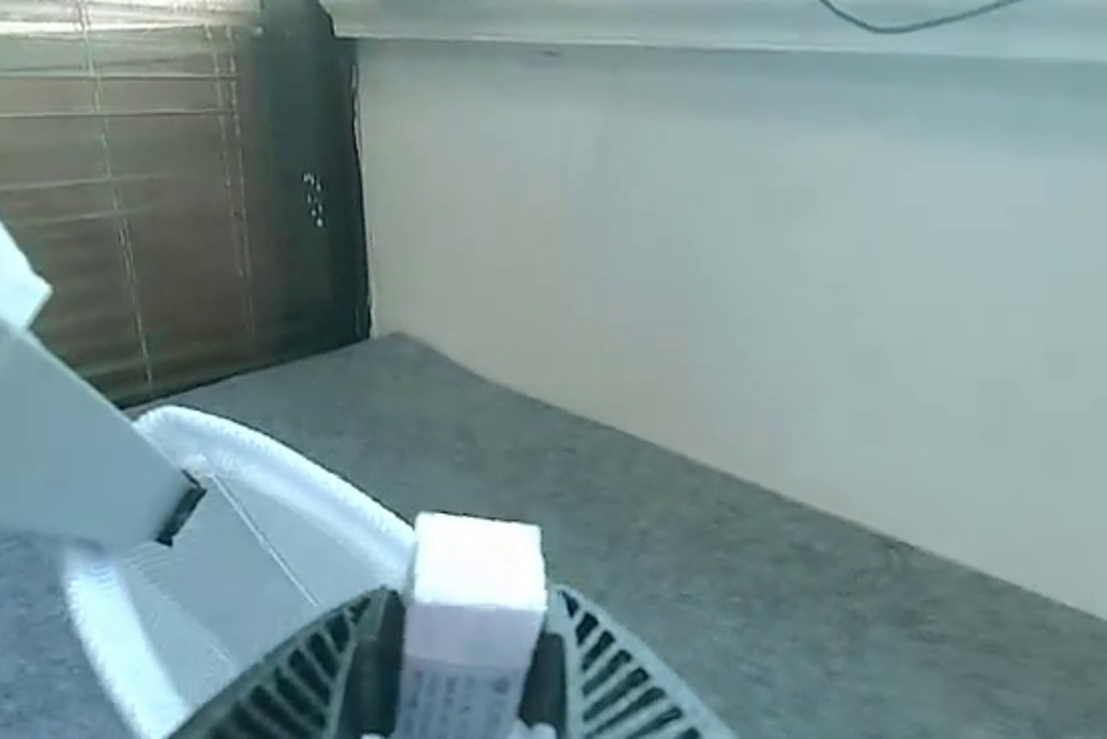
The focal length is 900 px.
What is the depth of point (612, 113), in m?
0.59
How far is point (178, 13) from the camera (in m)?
0.66
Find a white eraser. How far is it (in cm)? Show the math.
Location: (473, 568)
Edge pixels: (401, 675), (522, 690)
Size in pixels = √((522 − 401)² + (690 − 675)²) = 122 px
Physical size ≈ 1.7 cm
Distance from the camera = focal length × physical size ÷ size in pixels = 900 × 1.7 ÷ 122 = 12.5 cm
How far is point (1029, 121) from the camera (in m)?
0.42
